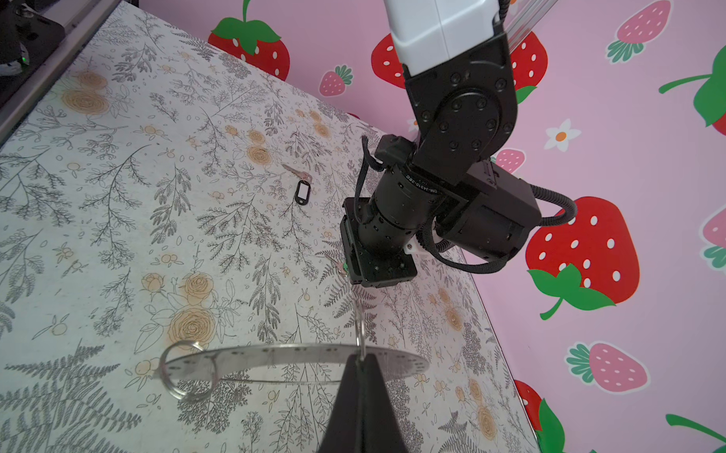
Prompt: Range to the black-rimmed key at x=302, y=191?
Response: 17.2 inches, roughly.

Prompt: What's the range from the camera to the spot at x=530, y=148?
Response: Depth: 22.9 inches.

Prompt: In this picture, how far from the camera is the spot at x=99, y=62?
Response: That's 13.8 inches.

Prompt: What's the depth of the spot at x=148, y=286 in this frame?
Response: The camera is 10.2 inches from the spot at x=148, y=286.

